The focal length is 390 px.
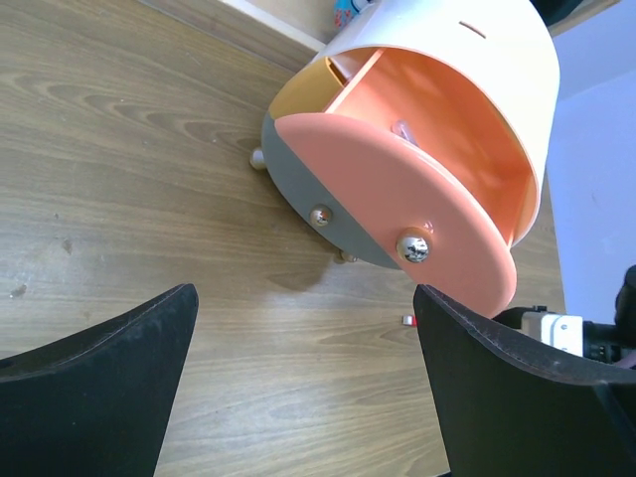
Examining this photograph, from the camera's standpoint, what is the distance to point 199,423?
1.130 ft

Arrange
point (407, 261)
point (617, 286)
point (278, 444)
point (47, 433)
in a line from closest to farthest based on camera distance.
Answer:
point (47, 433)
point (407, 261)
point (278, 444)
point (617, 286)

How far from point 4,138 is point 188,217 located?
14.9 cm

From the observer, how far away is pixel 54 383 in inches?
2.79

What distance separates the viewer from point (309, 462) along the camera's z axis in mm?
404

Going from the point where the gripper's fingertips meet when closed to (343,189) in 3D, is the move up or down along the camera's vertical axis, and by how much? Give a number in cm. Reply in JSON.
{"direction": "up", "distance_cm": 5.3}

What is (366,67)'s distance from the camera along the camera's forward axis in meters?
0.25

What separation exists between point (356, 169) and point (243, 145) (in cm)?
22.8

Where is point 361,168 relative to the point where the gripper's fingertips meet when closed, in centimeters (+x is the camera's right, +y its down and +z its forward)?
(3.0, -6.2, 7.8)

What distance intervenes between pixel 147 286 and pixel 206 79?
224 mm

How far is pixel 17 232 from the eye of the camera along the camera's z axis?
289 mm

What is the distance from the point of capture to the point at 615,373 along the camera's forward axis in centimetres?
6.7

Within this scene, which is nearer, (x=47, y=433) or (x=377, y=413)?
(x=47, y=433)

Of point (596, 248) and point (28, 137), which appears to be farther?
point (596, 248)

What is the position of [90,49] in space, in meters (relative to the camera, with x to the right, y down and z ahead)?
(-0.206, -0.174, 0.344)

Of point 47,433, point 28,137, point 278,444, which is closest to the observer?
point 47,433

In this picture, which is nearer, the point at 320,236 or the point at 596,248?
the point at 320,236

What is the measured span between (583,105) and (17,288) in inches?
43.58

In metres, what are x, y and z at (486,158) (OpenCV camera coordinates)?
(0.157, -0.080, 0.367)

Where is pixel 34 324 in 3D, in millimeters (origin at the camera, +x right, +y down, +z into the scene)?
(-213, 60, 286)

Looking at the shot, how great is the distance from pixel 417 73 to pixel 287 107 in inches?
4.47

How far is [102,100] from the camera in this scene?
0.34 m

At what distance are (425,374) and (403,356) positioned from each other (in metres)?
0.05

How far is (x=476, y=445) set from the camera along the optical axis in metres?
0.09

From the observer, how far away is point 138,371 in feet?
0.34

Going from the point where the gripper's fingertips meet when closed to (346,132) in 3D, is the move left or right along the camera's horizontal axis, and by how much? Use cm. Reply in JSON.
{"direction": "right", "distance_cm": 2.0}

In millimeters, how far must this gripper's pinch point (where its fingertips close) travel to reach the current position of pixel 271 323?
268
